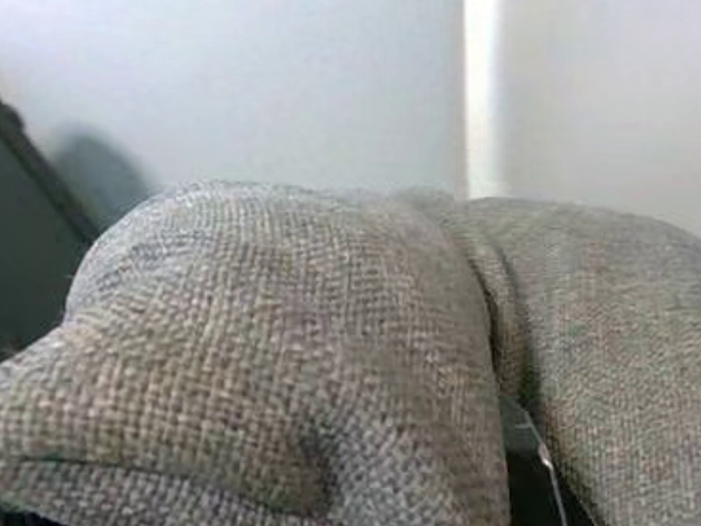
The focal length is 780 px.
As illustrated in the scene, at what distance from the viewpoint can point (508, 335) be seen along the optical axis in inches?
3.99

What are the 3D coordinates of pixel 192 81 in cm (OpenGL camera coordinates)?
(-9.9, 11.4, -50.7)

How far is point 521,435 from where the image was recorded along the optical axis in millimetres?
80

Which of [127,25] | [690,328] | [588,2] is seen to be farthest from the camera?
[127,25]

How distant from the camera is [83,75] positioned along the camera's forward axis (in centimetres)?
49.0

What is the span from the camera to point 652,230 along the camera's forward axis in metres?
0.122

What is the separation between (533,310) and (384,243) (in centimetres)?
3.3

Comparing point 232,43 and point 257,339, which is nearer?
point 257,339

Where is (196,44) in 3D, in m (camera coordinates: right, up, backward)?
(-0.094, 0.133, -0.494)

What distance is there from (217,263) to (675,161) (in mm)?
353

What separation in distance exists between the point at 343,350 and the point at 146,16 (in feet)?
1.507

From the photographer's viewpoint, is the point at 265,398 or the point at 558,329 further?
the point at 558,329

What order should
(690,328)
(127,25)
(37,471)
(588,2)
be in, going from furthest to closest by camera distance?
1. (127,25)
2. (588,2)
3. (690,328)
4. (37,471)

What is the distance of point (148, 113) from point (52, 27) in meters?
0.074

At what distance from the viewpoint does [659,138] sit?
1.220 feet

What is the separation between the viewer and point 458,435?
6.5 cm

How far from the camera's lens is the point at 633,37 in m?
0.358

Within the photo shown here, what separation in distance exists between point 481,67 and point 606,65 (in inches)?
2.25

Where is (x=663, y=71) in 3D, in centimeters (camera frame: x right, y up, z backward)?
(14.3, 8.7, -36.2)

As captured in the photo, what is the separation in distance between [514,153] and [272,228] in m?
0.314

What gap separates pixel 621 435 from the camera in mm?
85

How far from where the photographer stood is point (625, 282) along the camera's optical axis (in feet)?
0.350

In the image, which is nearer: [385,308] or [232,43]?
[385,308]
